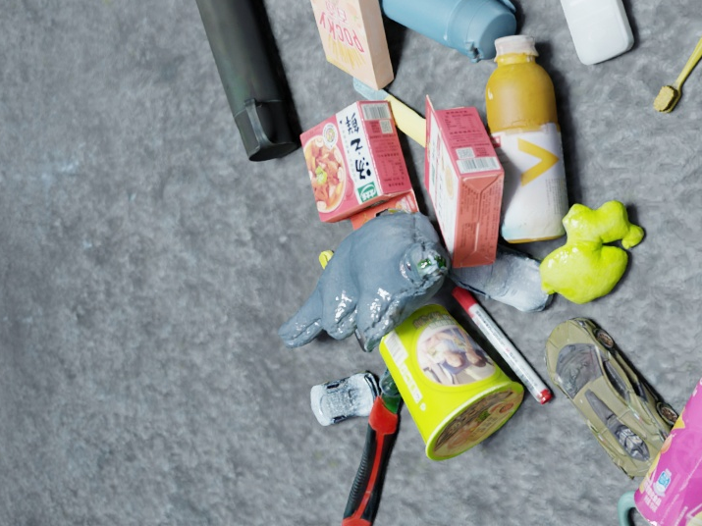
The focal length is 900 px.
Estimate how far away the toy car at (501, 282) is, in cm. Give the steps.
Edge pixels: (453, 267), (549, 304)
Real span across the view: about 10.0 cm
Apparent span = sqrt((549 - 453)^2 + (304 - 267)^2) = 103 px
Depth = focal length * real span / apparent span = 900 * 10.0 / 103 = 87.4 cm
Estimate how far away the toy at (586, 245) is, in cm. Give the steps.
Edge pixels: (618, 200), (568, 300)
Real span across the view: about 10.0 cm
Apparent span = sqrt((618 - 568)^2 + (300 - 200)^2) = 112 px
Depth = focal length * real span / apparent span = 900 * 10.0 / 112 = 80.4 cm
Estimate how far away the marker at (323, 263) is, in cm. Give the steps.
Edge pixels: (323, 250), (362, 349)
Real span across the view: about 12.0 cm
Apparent span = sqrt((362 - 323)^2 + (349 - 250)^2) = 106 px
Depth = focal length * real span / apparent span = 900 * 12.0 / 106 = 101.9 cm
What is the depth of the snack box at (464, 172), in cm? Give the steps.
Edge pixels: (463, 107), (463, 267)
Real span across the view: about 15.2 cm
Apparent span = 267 - 107 = 160 px
Depth = focal length * real span / apparent span = 900 * 15.2 / 160 = 85.5 cm
